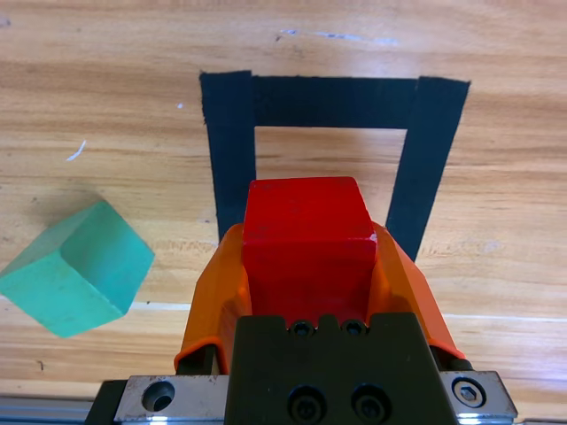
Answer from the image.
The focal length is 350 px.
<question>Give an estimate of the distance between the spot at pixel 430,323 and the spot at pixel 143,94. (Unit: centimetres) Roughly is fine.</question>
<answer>13 cm</answer>
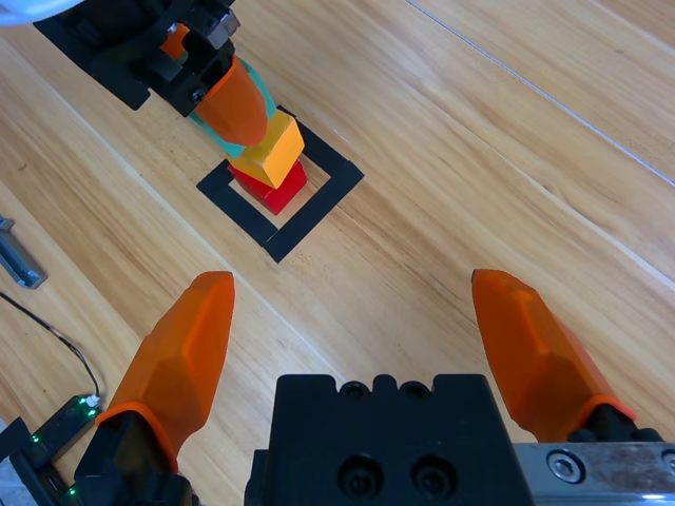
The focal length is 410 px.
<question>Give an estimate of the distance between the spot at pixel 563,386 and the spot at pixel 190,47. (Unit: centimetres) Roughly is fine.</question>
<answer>18 cm</answer>
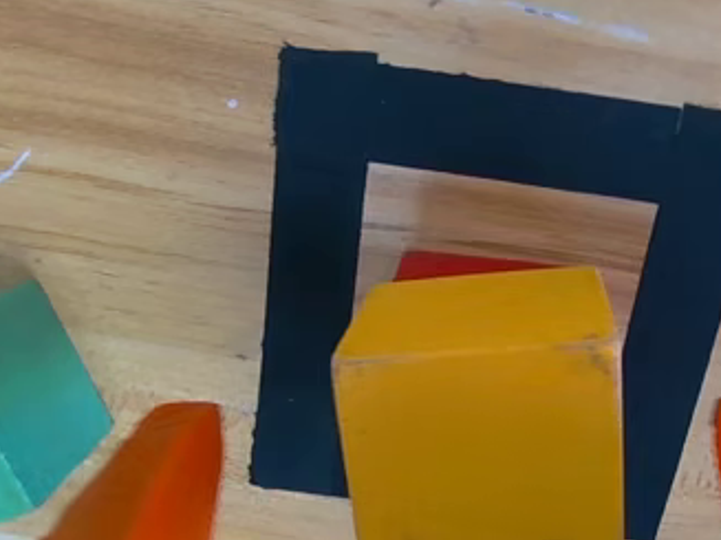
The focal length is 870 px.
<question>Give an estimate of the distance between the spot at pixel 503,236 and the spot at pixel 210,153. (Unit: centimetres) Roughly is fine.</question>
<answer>7 cm</answer>
